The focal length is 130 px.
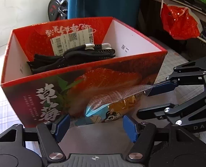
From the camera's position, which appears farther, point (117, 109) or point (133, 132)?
point (117, 109)

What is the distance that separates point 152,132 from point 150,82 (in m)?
0.23

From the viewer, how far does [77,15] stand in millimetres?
440

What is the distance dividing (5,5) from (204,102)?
2.02 metres

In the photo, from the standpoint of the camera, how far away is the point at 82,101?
0.23 m

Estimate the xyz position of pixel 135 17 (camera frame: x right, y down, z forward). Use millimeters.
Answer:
(146, -288, 525)

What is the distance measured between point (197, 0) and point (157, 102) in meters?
0.53

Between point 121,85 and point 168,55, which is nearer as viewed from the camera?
point 121,85

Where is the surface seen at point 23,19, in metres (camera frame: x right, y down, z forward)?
(-1.099, -0.904, 1.504)

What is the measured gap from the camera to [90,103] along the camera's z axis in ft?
0.56

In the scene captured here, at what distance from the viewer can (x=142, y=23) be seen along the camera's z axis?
0.81 metres

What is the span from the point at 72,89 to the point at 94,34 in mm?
261

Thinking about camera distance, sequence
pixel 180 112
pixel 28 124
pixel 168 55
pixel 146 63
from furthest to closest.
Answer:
pixel 168 55 > pixel 146 63 > pixel 28 124 > pixel 180 112

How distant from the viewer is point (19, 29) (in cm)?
28.4

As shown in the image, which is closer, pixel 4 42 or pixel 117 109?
pixel 117 109

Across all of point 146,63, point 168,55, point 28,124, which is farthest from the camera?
point 168,55

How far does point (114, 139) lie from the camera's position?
0.794 ft

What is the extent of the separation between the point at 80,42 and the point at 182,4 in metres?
0.43

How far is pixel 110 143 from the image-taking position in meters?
0.24

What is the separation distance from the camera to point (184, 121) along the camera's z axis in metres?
0.12

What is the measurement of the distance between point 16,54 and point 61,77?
6.51 inches

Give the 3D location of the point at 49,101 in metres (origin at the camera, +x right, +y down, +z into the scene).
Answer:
(-0.082, 0.028, 0.195)

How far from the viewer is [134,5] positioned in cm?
47.8
